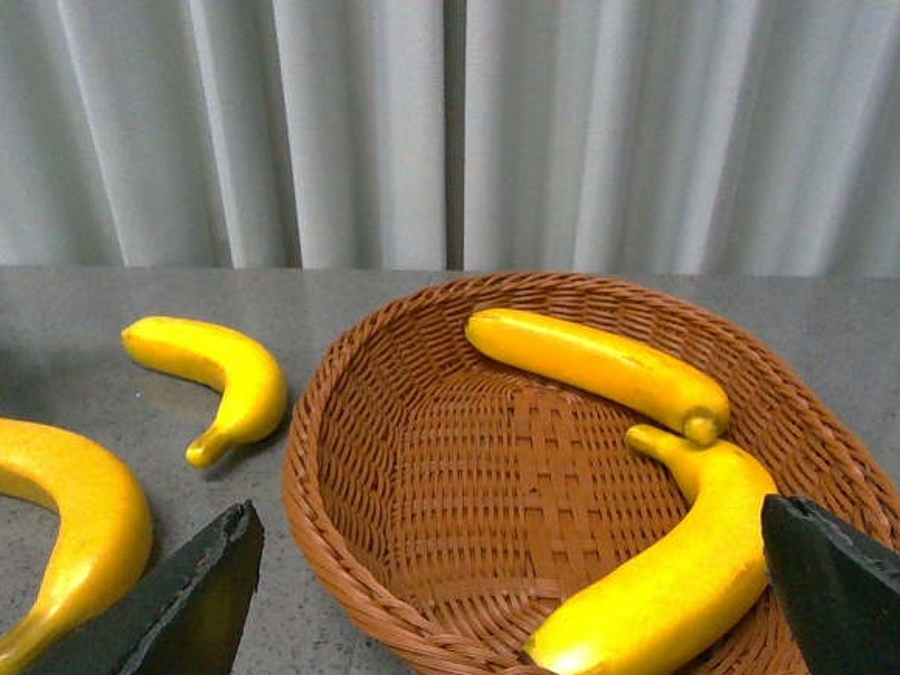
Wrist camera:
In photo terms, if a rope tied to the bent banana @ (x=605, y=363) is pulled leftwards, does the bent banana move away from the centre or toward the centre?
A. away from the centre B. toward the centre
B. toward the centre
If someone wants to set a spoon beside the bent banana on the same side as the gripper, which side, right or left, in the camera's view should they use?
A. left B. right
A. left
